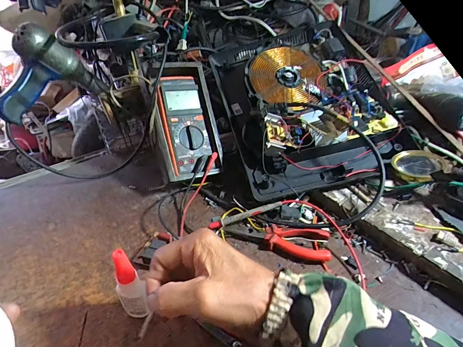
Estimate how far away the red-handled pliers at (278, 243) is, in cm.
41.6
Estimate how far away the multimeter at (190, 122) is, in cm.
51.0
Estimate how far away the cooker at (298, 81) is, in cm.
54.5
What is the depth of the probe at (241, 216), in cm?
44.0
